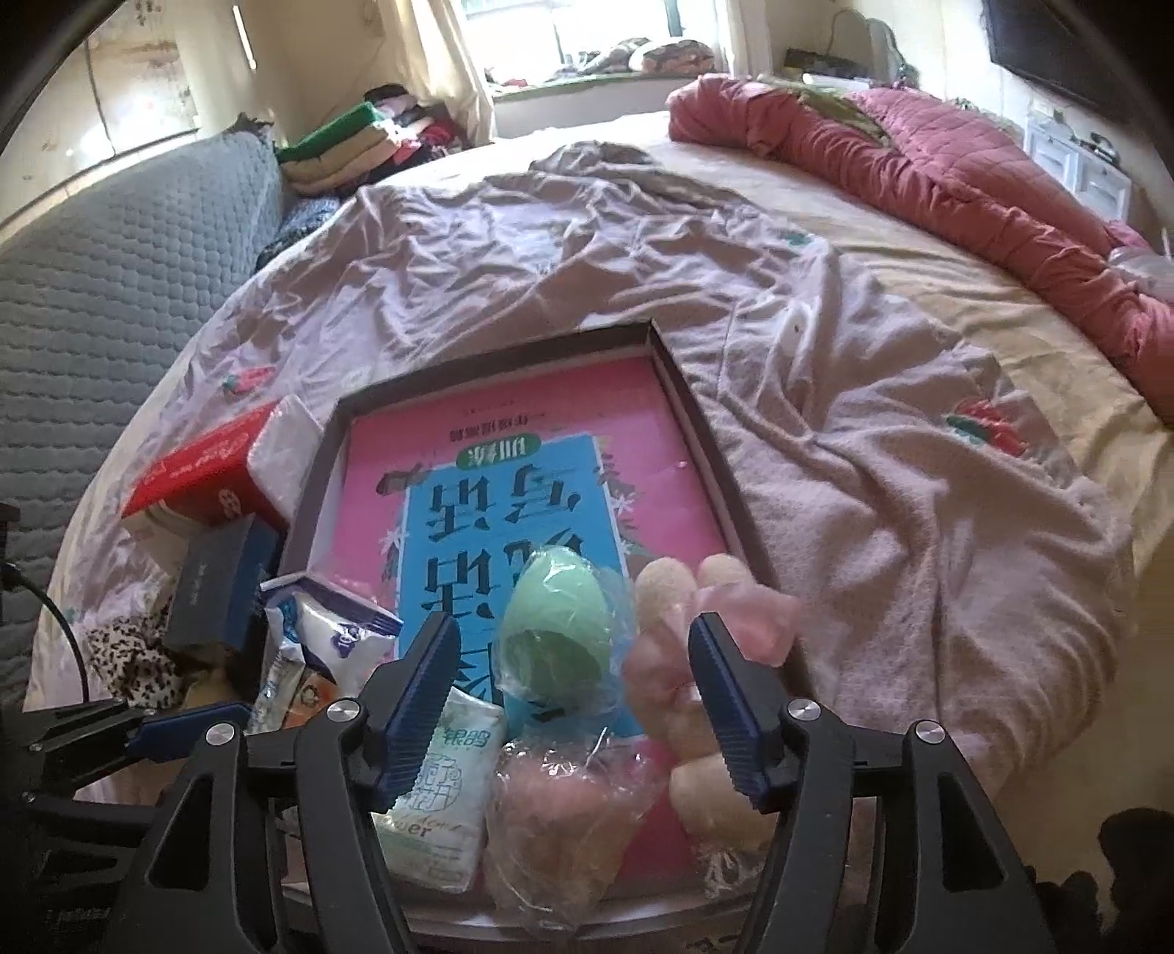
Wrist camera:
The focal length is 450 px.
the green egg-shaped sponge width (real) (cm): 3.9
